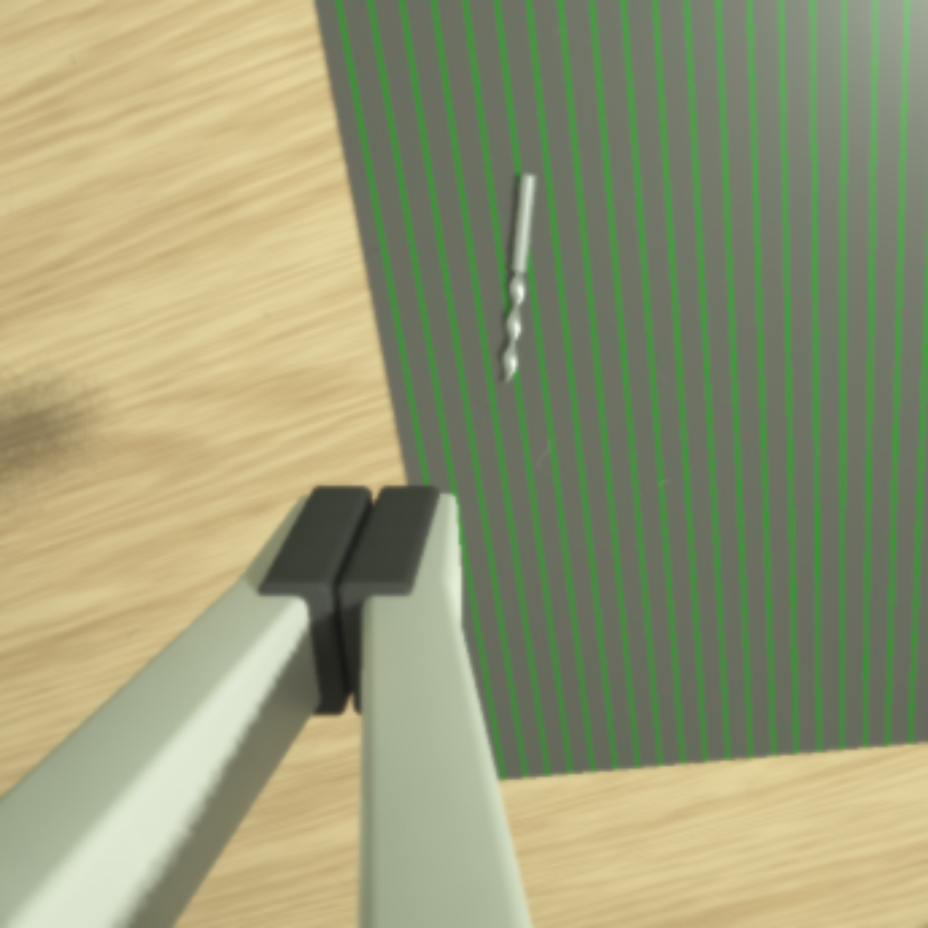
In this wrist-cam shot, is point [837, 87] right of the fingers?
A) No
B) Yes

B

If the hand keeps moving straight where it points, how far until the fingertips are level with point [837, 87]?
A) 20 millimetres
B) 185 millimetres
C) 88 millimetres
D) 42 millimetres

B

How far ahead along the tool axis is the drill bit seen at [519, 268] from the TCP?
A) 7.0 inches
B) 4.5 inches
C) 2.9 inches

A

